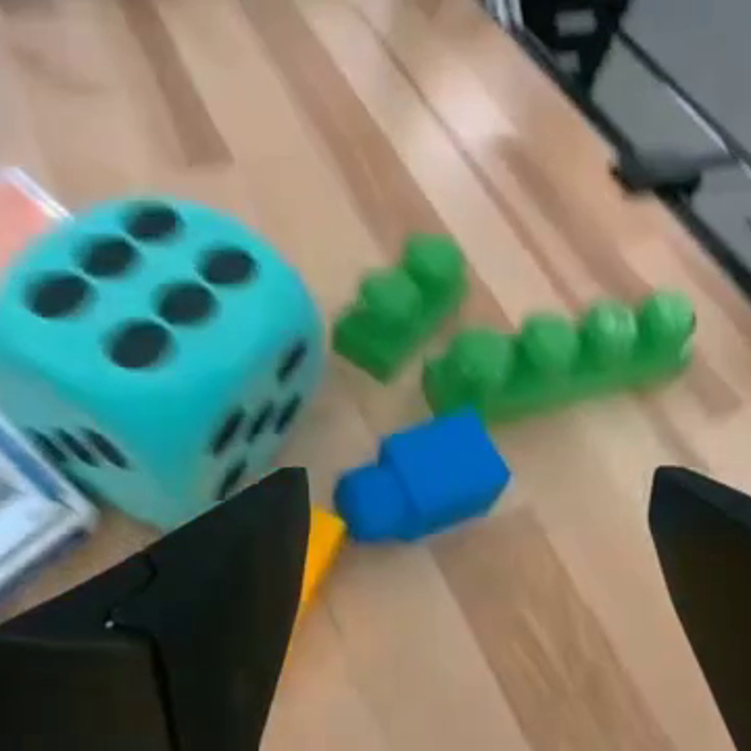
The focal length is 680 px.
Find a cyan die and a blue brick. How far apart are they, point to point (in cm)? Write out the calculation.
Cyan die: pixel (149, 343), depth ~ 18.6 cm
Blue brick: pixel (437, 478), depth ~ 23.7 cm
Gap across the image ~ 9.2 cm
Depth gap = 23.7 - 18.6 = 5.1 cm
Total distance = sqrt(gap across the image**2 + depth gap**2) = sqrt(9.2**2 + 5.1**2) = 10.5 cm
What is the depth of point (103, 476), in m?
0.21
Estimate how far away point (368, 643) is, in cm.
23.0
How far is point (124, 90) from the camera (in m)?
0.37
